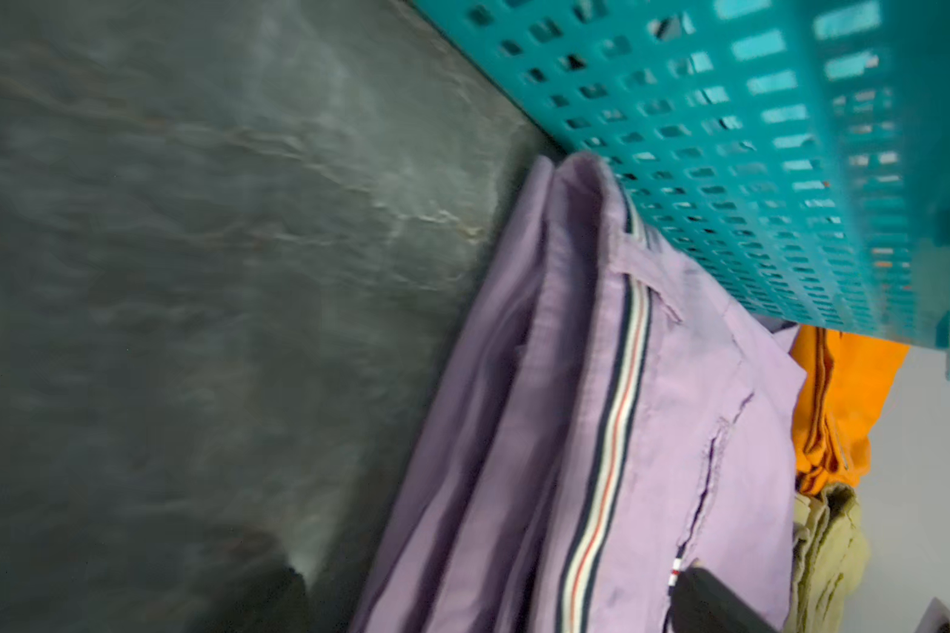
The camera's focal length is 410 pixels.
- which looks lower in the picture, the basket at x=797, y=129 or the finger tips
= the finger tips
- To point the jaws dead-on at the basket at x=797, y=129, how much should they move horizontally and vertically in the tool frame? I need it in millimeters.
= right 77, up 90
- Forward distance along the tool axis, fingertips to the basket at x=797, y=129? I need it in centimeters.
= 4.8
